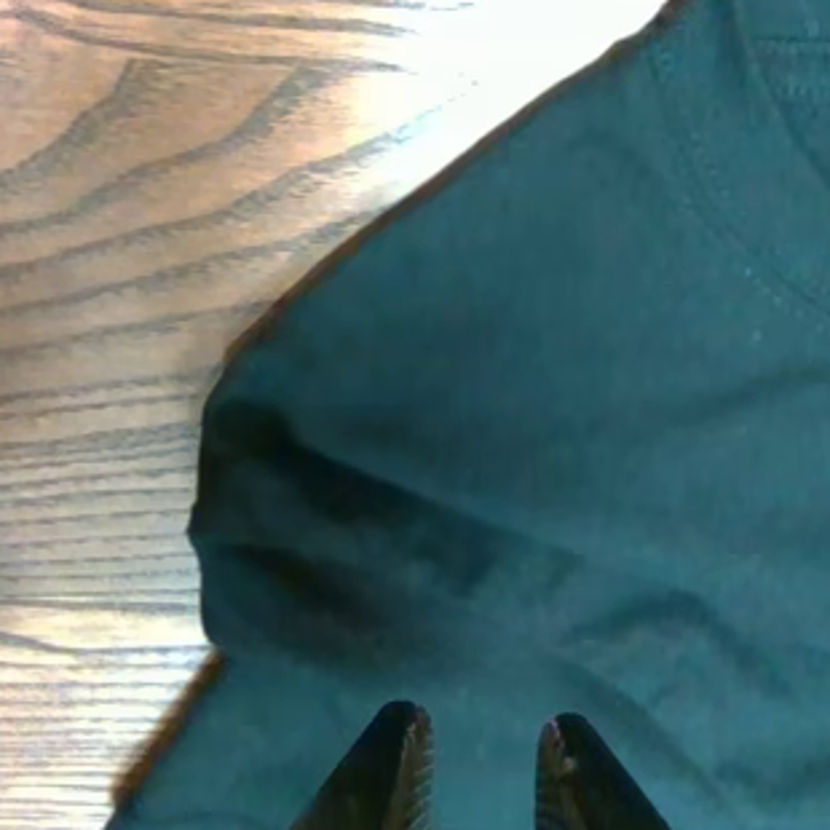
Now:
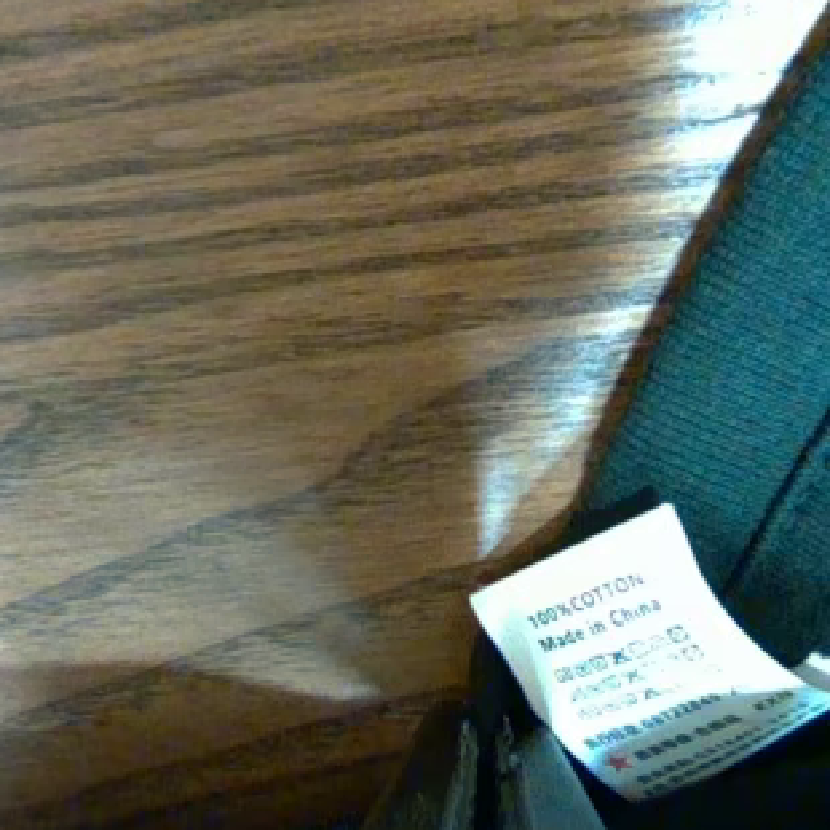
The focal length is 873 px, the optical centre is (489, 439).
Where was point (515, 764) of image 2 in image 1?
on the gripper
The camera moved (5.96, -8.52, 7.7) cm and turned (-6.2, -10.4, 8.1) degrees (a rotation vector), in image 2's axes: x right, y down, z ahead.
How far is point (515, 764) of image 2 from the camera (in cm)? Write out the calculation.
Match in image 1: it moves with the camera, so can't triangulate
Depth by eye ~ 7.7 cm
